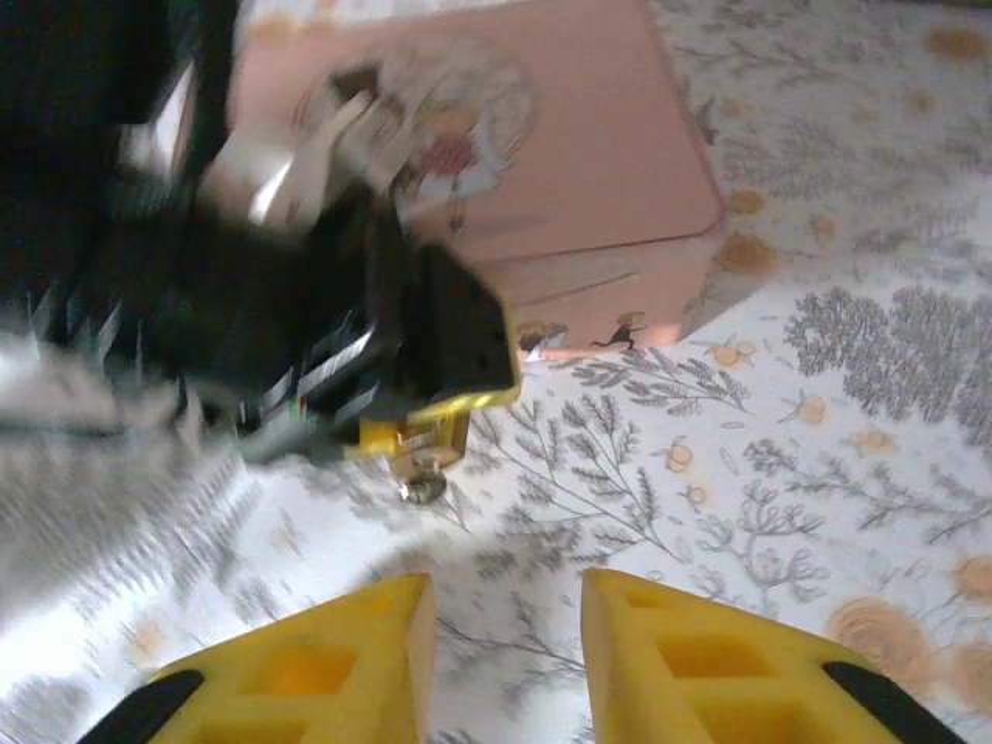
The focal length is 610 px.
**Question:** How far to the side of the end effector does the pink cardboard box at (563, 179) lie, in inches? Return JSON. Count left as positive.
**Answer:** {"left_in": -1.1}

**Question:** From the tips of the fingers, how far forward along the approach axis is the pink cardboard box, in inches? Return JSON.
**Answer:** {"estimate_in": 7.8}

